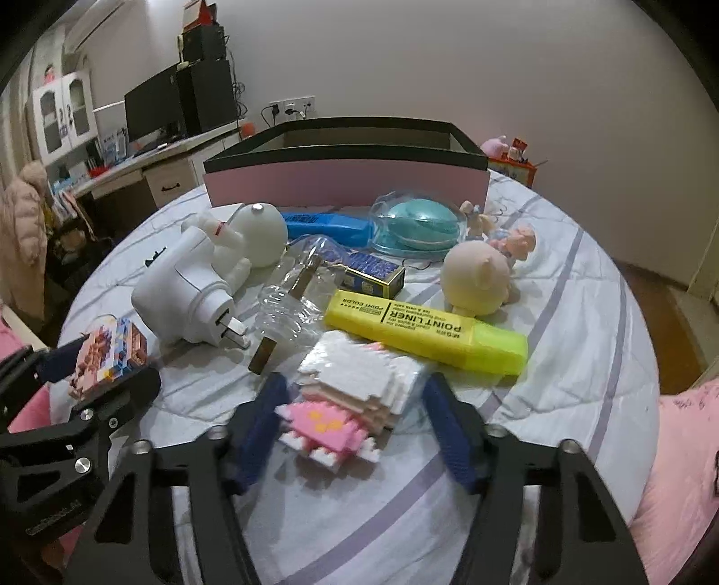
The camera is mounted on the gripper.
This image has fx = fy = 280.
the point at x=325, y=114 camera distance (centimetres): 109.7
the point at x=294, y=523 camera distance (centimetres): 7.2
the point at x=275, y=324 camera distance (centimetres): 12.6
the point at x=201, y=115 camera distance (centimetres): 84.8
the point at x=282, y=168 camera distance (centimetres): 22.2
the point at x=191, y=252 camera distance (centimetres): 12.2
